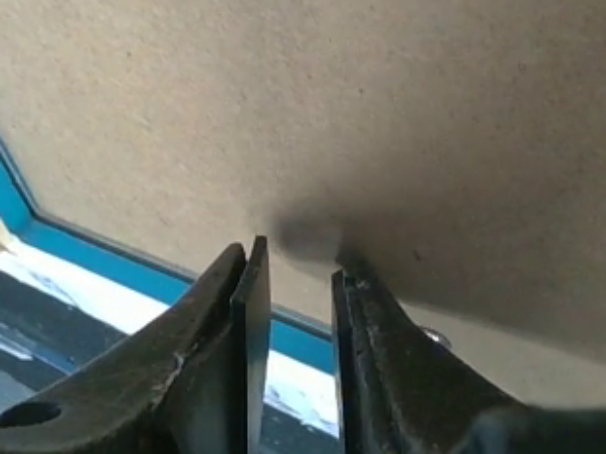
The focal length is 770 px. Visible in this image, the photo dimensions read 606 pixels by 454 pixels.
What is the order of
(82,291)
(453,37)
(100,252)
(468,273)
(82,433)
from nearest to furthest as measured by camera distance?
(82,433) < (453,37) < (468,273) < (100,252) < (82,291)

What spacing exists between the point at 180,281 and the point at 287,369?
47 millimetres

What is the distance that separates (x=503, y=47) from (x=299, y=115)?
1.61 inches

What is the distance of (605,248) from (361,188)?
1.63 inches

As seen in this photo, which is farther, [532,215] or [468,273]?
[468,273]

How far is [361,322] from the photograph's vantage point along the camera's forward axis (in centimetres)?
10.8

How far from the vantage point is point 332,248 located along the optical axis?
152mm

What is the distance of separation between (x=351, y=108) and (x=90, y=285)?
16.4cm

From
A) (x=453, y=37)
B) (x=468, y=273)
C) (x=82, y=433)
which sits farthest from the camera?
(x=468, y=273)

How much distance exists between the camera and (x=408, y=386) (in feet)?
0.276

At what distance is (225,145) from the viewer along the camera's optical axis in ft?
0.471

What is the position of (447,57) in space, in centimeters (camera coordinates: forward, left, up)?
(10.1, -2.0, 2.3)

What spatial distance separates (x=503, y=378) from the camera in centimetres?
15.6

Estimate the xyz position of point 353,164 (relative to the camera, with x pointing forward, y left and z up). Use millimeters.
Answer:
(129, -9, 11)

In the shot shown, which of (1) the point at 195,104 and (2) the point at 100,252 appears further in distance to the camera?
(2) the point at 100,252

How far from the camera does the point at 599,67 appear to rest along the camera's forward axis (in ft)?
0.298

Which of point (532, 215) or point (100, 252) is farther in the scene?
point (100, 252)

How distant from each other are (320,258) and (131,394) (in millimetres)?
78

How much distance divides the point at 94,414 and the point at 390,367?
0.033 meters

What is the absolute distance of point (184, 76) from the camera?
13.4cm

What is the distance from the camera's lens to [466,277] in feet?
0.449

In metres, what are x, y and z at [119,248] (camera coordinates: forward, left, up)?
(0.209, 0.049, -0.006)

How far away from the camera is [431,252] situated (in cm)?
13.7
